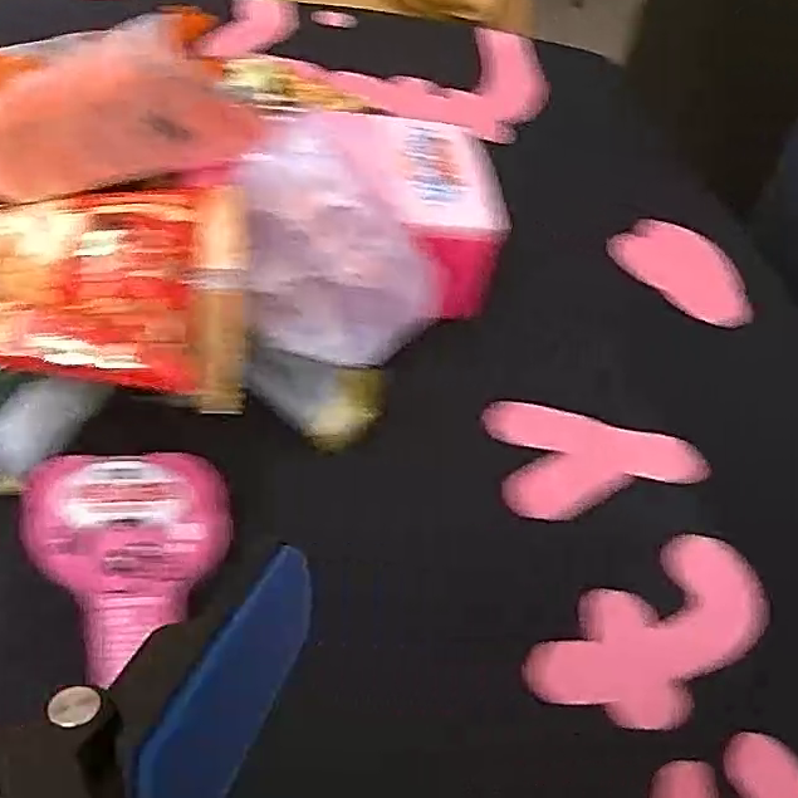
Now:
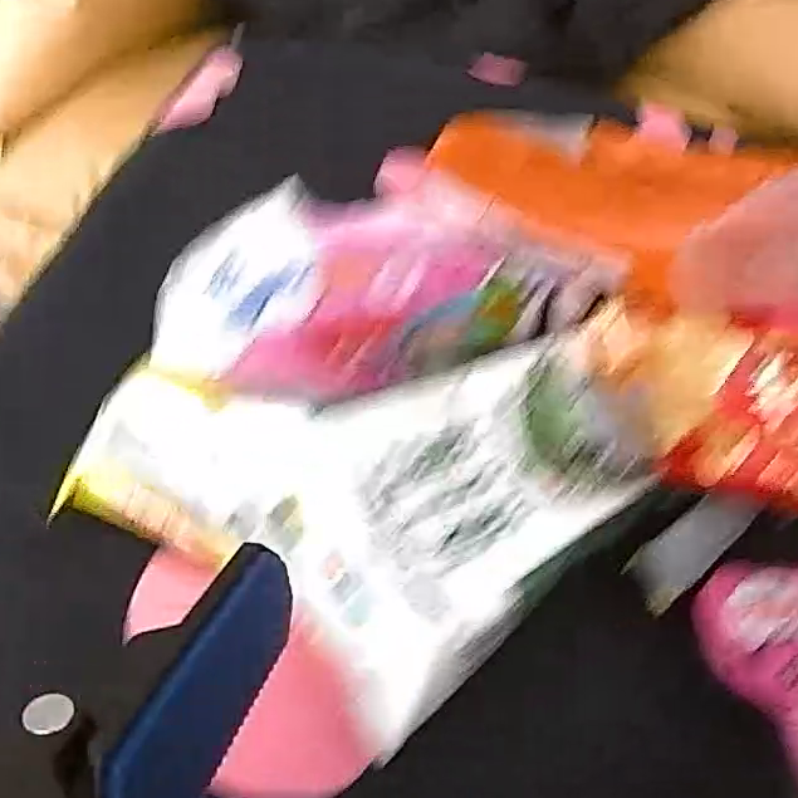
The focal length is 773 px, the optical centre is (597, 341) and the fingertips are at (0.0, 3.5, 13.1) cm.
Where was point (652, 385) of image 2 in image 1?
out of view
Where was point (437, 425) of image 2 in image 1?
out of view
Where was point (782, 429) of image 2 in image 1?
[96, 301]
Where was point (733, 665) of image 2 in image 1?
[52, 549]
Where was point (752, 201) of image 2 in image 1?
[35, 75]
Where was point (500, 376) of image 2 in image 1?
out of view
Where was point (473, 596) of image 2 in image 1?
out of view
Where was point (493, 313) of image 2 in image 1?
out of view
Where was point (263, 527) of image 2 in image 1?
out of view
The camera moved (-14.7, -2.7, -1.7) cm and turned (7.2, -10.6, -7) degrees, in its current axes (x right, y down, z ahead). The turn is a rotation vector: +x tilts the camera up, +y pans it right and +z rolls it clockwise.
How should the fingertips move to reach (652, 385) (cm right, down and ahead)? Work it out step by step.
Match in image 1: out of view, so can't triangulate
Depth ≈ 21.1 cm
Right of the camera = (x − centre x) × depth / focal length = (652 − 597) × 21.1 / 773 = 1.5 cm
Down from the camera = (y − centre y) × depth / focal length = (385 − 341) × 21.1 / 773 = 1.2 cm
Offset = (right, down, depth) − fingertips = (1.5, 1.2, 21.1) − (0.0, 3.5, 13.1) = (1.5, -2.3, 8.0) cm
Between the fingers? no
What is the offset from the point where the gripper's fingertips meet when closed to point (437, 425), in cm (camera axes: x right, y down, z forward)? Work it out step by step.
Match in image 1: out of view, so can't triangulate
Depth ≈ 18.0 cm
Right of the camera = (x − centre x) × depth / focal length = (437 − 597) × 18.0 / 773 = -3.7 cm
Down from the camera = (y − centre y) × depth / focal length = (425 − 341) × 18.0 / 773 = 2.0 cm
Offset = (right, down, depth) − fingertips = (-3.7, 2.0, 18.0) − (0.0, 3.5, 13.1) = (-3.7, -1.5, 4.9) cm
Between the fingers? no
